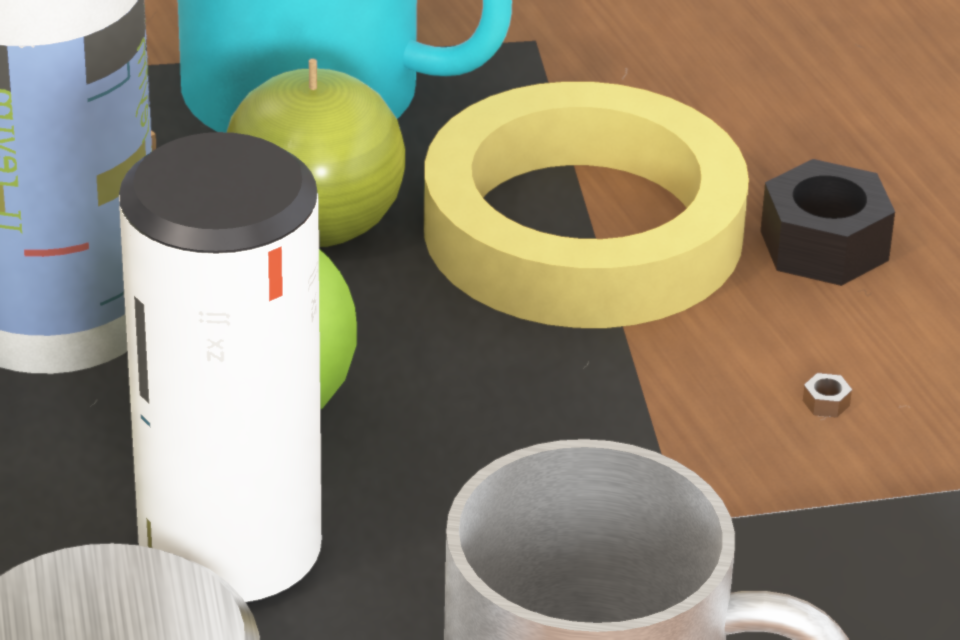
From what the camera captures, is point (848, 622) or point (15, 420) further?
point (15, 420)

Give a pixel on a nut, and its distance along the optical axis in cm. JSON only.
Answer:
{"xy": [827, 222], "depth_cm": 103.2}

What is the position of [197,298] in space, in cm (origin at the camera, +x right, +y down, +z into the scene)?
(-7.5, -0.6, 83.8)

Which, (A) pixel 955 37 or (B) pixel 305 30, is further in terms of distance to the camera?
(A) pixel 955 37

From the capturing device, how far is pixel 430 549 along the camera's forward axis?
0.932 meters

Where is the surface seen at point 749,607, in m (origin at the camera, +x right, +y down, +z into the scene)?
(0.066, 0.071, 0.777)

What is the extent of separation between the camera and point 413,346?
100.8cm

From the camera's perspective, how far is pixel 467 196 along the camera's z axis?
103.2 cm

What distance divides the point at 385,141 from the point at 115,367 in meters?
0.115

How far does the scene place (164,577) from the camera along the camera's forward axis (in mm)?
868

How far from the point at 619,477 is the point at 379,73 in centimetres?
31.8

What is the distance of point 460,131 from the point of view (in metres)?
1.062

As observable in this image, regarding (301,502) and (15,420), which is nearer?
(301,502)

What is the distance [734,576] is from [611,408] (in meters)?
0.092

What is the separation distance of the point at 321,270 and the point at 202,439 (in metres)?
0.100

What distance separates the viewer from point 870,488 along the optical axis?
95.9cm

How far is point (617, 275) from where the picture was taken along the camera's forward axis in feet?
3.300

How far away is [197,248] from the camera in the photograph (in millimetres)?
828
